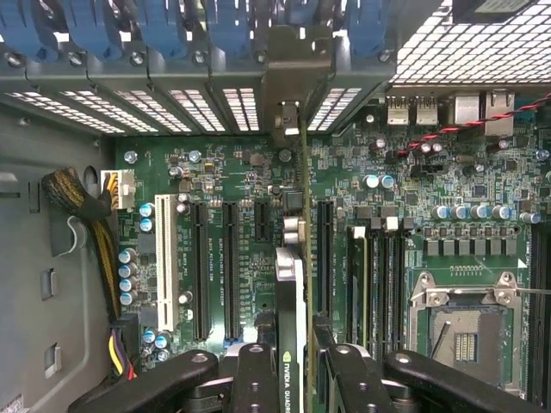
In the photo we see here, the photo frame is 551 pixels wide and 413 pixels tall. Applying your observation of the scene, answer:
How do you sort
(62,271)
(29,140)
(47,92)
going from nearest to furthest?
(47,92), (29,140), (62,271)

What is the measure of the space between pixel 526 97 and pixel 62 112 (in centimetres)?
25.3

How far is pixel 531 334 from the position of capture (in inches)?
8.89

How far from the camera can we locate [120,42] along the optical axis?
0.347ft

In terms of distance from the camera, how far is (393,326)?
0.225 meters

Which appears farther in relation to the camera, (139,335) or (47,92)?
(139,335)

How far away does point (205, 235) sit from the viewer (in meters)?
0.216

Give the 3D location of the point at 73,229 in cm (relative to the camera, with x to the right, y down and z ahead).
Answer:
(-10.3, 0.9, 17.2)

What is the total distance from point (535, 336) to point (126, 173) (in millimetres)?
286

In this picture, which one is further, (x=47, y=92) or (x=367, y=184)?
(x=367, y=184)

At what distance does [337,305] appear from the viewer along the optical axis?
0.224 metres

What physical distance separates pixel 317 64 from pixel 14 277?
0.149 meters

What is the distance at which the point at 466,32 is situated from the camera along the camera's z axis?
0.123 metres

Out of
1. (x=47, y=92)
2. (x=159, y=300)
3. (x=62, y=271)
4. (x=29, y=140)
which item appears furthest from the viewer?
(x=159, y=300)

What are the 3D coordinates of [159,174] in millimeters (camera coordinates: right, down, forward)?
(-75, -24, 220)

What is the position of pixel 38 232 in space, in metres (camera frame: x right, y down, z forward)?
(-0.111, 0.010, 0.157)

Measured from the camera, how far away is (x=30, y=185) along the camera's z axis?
15.2cm

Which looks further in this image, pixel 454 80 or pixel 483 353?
pixel 483 353

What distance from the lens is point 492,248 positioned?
0.217 metres

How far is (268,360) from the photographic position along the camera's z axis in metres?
0.095

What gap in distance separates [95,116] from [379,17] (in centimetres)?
13.6

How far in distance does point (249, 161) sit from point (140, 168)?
0.071 meters

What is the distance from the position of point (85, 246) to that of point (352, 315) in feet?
0.556
